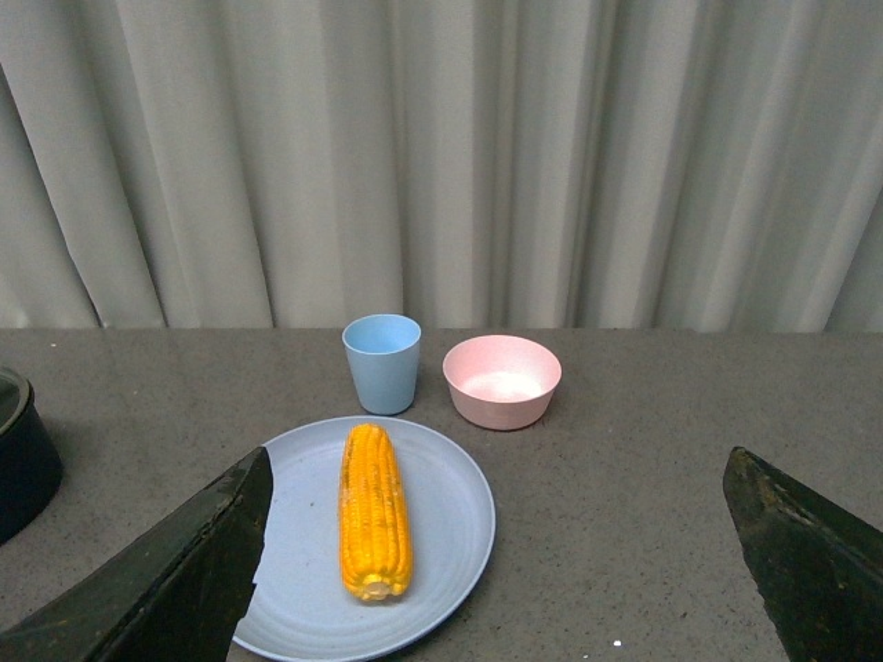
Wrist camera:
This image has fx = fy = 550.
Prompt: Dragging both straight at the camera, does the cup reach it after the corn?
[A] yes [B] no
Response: [A]

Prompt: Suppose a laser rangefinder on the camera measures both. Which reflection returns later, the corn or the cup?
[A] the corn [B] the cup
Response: [B]

